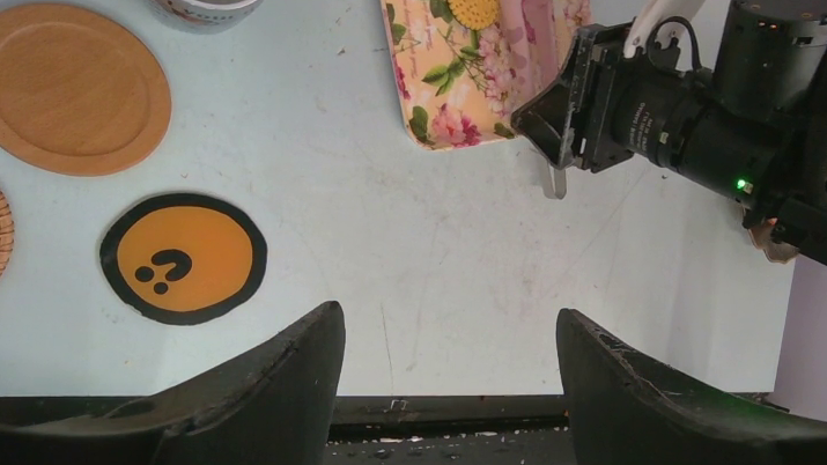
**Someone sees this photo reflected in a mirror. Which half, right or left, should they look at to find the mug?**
Right

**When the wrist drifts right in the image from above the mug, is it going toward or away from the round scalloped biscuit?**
Toward

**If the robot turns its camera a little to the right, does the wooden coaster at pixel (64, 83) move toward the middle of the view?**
No

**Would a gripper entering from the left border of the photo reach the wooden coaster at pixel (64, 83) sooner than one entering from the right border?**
Yes

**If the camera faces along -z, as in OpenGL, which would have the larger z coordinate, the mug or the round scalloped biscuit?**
The mug

